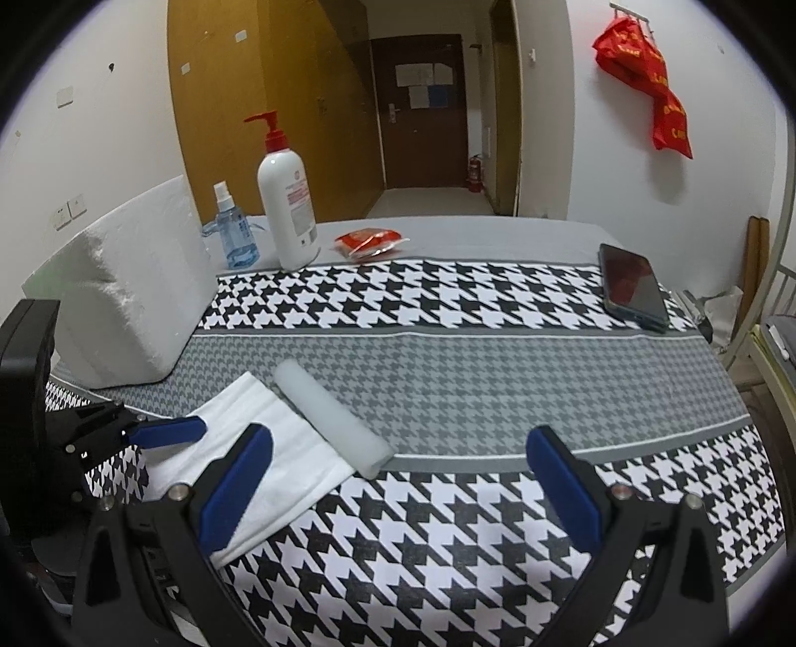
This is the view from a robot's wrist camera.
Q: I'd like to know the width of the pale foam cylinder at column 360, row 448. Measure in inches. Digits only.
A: 0.9
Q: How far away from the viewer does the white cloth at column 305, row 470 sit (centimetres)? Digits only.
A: 15.9
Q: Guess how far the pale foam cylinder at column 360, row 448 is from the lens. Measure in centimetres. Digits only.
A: 15.9
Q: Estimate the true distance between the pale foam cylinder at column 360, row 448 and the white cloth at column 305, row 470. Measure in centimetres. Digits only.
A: 3.7
